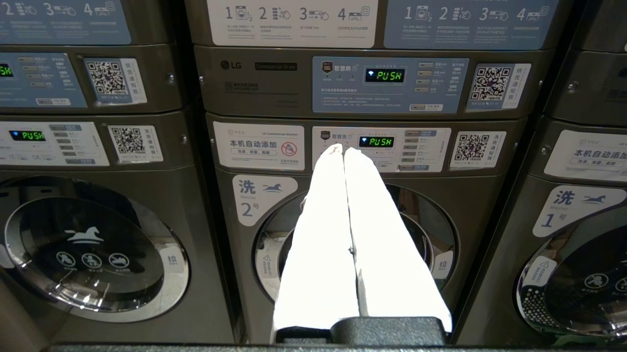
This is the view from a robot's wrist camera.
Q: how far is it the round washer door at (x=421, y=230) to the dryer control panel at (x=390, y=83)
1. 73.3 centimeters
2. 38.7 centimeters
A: 2.
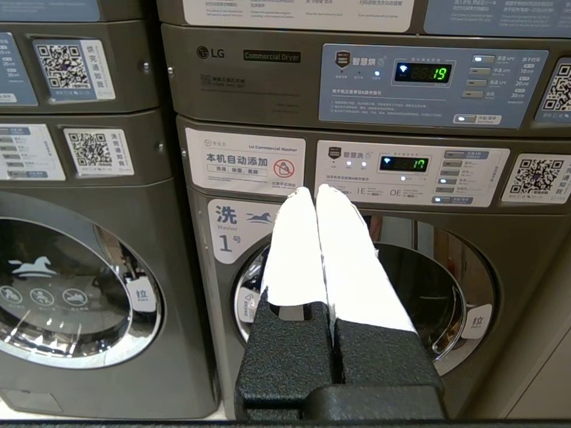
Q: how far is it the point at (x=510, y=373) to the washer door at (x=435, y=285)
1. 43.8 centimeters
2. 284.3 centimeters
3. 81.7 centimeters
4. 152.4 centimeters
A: 1.
